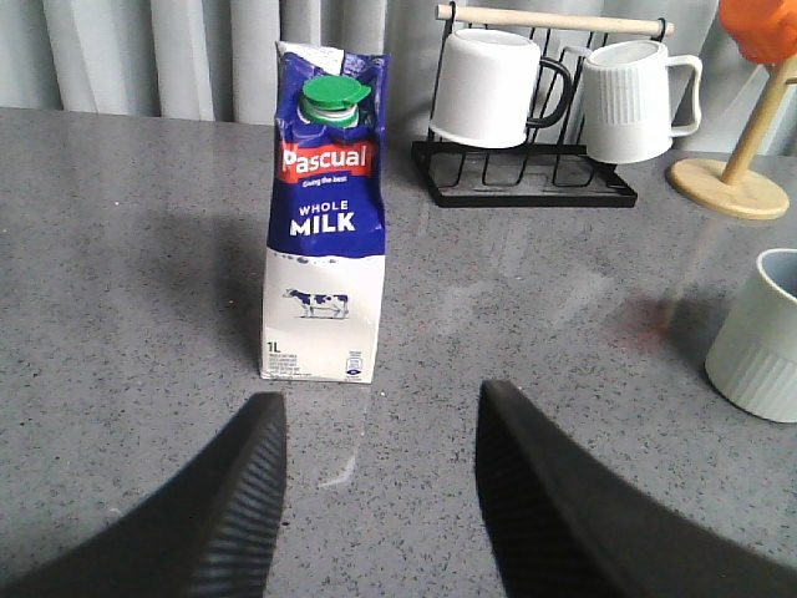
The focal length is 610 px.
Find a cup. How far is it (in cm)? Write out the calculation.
Position in the image: (491, 65)
Endpoints: (493, 147), (514, 34)
Apparent span = sqrt((514 - 493)^2 + (147 - 34)^2) = 115 px
Actual span ≈ 10.2 cm
Distance from the camera = focal length * actual span / apparent span = 610 * 10.2 / 115 = 54.1 cm
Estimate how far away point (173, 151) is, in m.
0.65
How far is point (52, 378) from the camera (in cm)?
38.4
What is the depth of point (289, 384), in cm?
40.3
